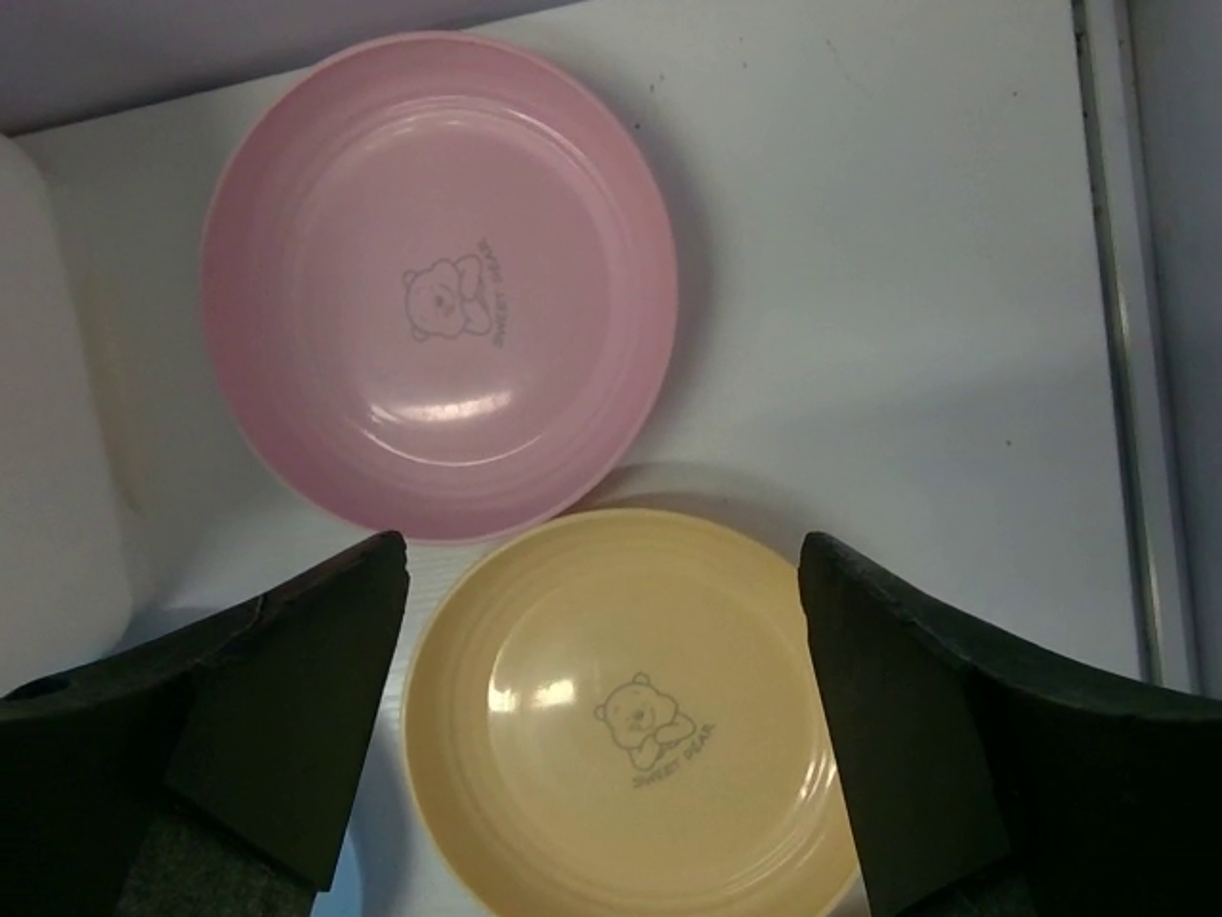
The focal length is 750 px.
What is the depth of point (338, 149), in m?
0.31
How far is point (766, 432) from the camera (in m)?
0.30
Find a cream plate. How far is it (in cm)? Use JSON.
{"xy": [617, 730], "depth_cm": 32.4}
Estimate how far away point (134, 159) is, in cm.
33.0
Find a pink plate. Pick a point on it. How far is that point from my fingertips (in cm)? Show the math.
Where the fingertips would meet: pixel (599, 548), depth ≈ 14.9 cm
Pink plate: pixel (443, 297), depth ≈ 31.6 cm
Ahead = object depth − fingertip depth = 31.6 − 14.9 = 16.7 cm
Right of the fingertips ≈ -7.2 cm
Down from the fingertips ≈ -8.5 cm
Straight-line distance = √(ahead² + right² + down²) = √(16.7² + (-7.2)² + (-8.5)²) = 20.1 cm
